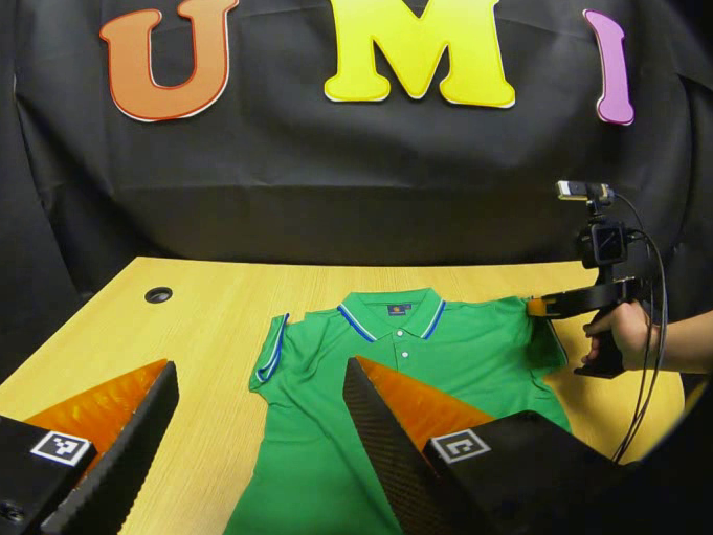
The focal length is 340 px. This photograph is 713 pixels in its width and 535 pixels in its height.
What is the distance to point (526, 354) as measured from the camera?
0.43 m

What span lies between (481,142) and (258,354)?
524 millimetres

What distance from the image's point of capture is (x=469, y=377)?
0.40 meters

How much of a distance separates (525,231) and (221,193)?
60.5 centimetres

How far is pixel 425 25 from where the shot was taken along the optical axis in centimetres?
41.4

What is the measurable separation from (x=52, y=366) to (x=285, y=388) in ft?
1.17

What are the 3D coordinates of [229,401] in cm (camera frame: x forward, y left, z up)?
(33.9, 13.3, -18.0)

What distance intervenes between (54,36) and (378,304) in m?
0.91

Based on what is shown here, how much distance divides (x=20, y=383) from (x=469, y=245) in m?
0.82

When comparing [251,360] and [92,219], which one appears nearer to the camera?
[251,360]

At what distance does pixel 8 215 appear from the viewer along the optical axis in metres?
0.41

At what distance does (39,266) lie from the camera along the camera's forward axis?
0.52 m

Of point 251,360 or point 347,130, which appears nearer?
point 251,360

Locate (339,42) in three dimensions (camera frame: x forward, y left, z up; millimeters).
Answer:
(429, -1, 407)

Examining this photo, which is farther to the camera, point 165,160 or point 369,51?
point 165,160

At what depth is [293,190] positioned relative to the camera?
0.56 meters

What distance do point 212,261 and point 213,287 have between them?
0.11 meters

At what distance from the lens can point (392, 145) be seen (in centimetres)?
52.3

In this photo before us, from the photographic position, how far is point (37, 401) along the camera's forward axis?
0.26m

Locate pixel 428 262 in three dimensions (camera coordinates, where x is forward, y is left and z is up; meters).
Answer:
(0.656, -0.145, 0.009)

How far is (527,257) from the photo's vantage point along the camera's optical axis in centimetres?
66.0
